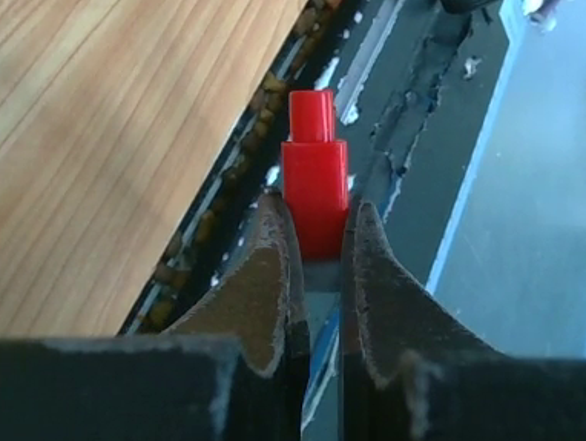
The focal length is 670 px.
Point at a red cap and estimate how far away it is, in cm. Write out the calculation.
Position in the image: (313, 152)
Edge pixels: (283, 175), (345, 175)
Size in the image = 345 − 283 = 62 px
True size ≈ 1.2 cm
Depth = focal length × true size / size in the image = 670 × 1.2 / 62 = 13.0 cm
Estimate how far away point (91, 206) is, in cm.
14.9
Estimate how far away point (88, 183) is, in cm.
14.8
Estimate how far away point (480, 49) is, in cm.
32.8
